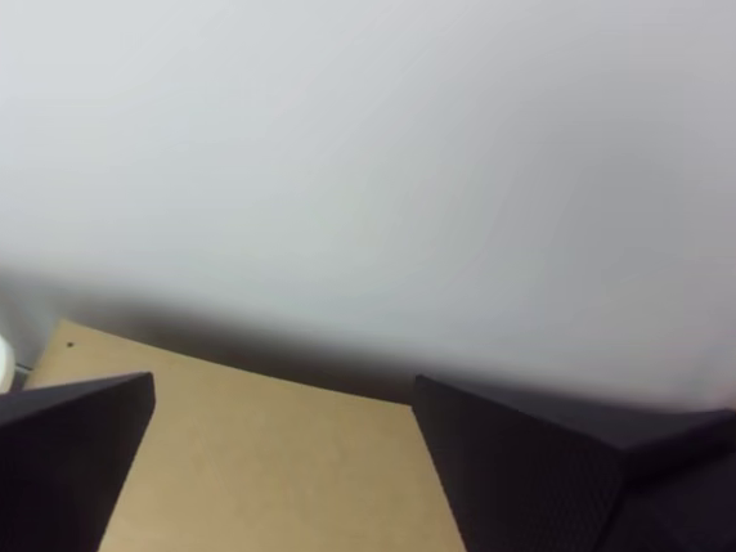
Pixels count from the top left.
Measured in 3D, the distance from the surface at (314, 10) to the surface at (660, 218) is 44.0 cm.
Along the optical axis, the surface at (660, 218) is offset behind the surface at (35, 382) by 12.2 cm.
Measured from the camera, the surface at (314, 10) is 32.0 cm away.
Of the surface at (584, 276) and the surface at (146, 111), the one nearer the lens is the surface at (146, 111).
